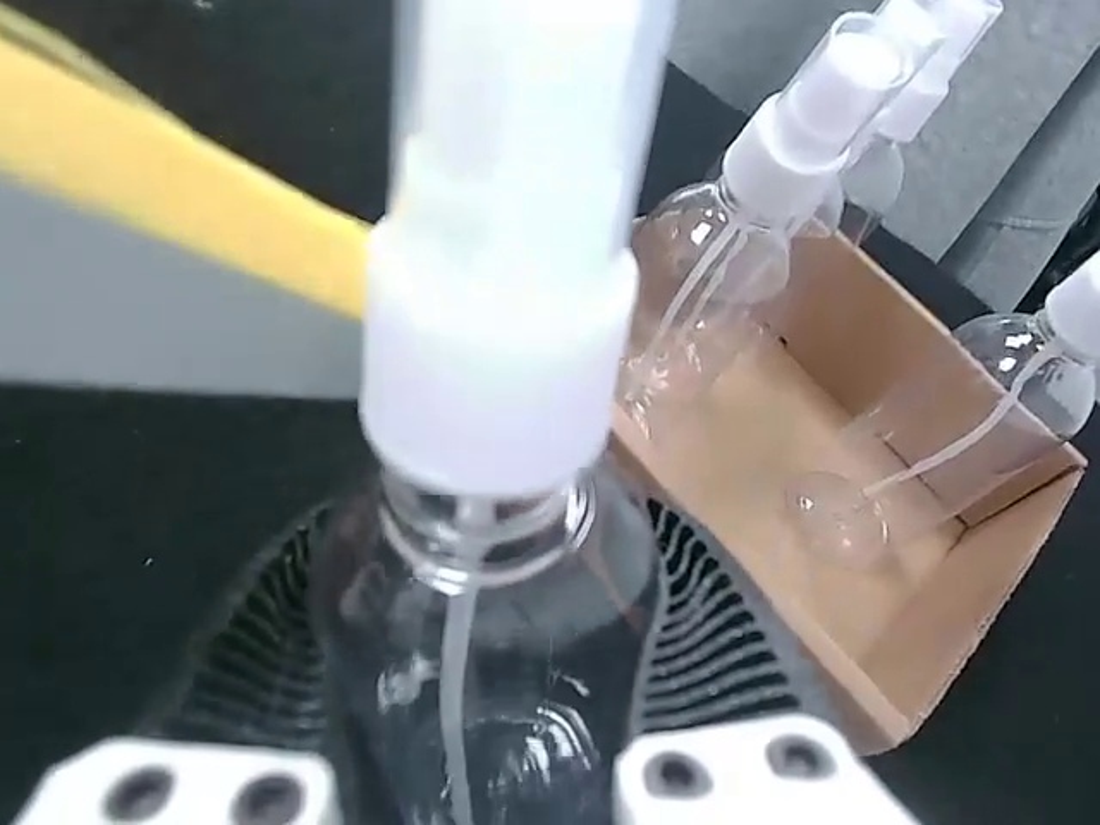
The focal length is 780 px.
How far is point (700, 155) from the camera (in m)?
0.40
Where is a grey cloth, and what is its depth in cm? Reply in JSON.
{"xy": [1006, 158], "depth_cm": 51.2}
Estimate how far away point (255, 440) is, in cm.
22.9
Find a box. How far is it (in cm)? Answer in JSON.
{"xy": [891, 631], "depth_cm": 25.4}
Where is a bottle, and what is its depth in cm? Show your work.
Pixel: (968, 425)
Edges: (928, 365), (1007, 480)
Apparent size = √((1007 − 928)² + (480 − 365)²) = 140 px
Physical size ≈ 4.0 cm
Depth = focal length × physical size ÷ apparent size = 780 × 4.0 ÷ 140 = 22.3 cm
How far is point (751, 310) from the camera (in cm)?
20.4
